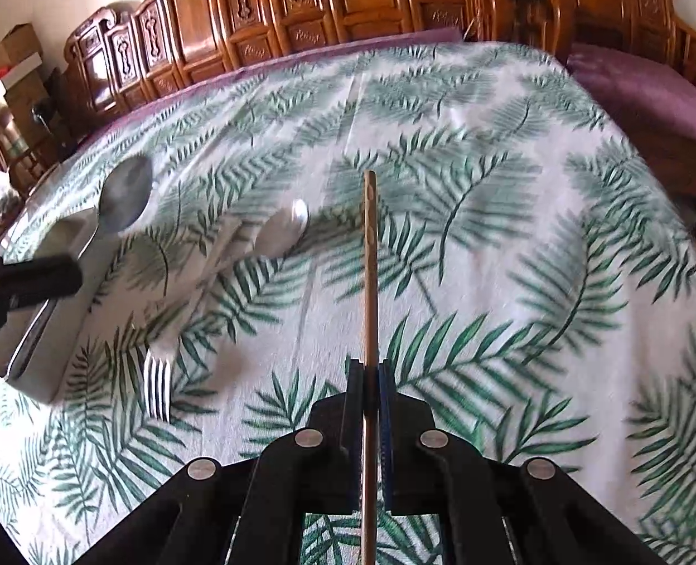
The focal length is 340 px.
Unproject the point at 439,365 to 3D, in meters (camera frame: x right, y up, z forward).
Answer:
(0.047, -0.043, 0.171)

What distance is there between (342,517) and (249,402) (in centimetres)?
8.3

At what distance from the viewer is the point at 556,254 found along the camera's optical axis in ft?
0.628

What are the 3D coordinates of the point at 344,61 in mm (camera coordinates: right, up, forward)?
(-12, 378, 501)

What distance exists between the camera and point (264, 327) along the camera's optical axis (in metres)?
0.210

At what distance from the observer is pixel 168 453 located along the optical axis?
0.562 ft

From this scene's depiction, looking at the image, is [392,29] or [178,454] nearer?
[178,454]

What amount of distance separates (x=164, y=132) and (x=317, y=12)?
825 millimetres

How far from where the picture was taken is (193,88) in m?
1.117

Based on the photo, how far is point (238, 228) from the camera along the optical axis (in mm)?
277

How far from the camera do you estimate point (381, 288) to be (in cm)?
20.8

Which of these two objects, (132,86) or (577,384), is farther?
(132,86)

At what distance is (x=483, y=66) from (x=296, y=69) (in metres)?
0.325

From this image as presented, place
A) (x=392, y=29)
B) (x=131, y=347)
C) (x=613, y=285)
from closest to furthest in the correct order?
(x=613, y=285), (x=131, y=347), (x=392, y=29)

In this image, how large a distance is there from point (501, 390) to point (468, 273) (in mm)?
76

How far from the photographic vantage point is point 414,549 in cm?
11.8

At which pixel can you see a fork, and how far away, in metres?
[157,385], 0.189 metres

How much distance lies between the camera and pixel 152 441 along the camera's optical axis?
178mm
